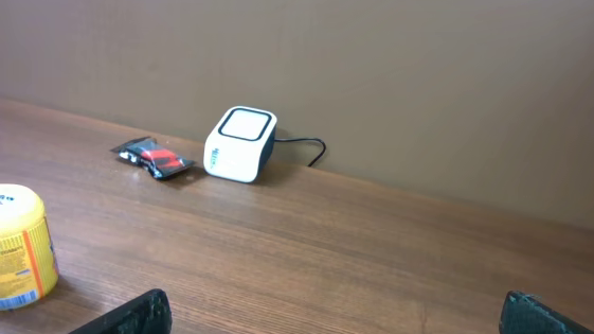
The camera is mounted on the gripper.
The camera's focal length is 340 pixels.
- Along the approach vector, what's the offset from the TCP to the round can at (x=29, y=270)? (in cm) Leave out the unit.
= 14.8
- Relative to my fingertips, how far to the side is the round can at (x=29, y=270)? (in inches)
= 9.9 left
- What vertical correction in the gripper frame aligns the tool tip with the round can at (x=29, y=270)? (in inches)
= 4.4 down
